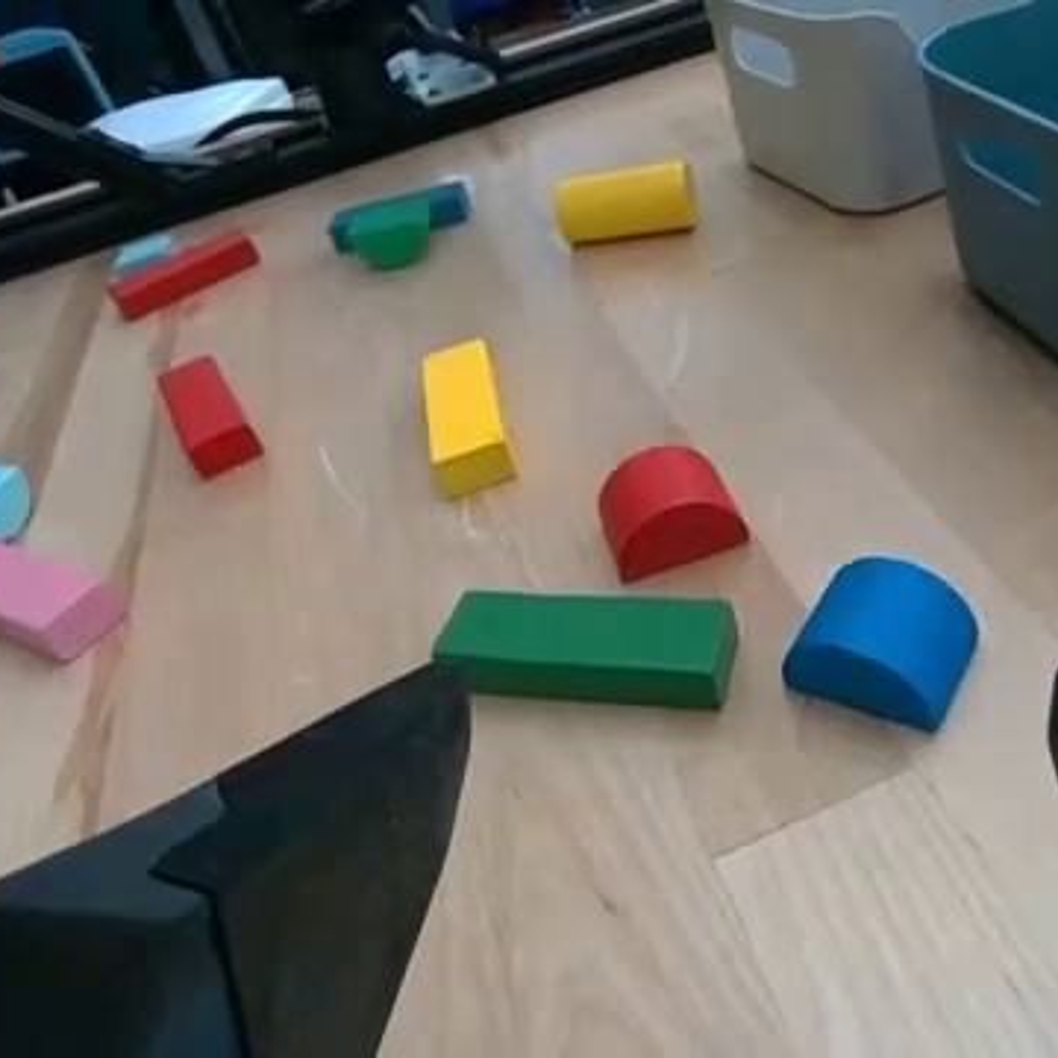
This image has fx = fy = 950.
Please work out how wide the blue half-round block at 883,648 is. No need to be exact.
3 centimetres.
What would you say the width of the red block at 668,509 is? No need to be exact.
4 centimetres.
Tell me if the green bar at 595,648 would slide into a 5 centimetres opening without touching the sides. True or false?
True.
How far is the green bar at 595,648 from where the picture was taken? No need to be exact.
23 centimetres.
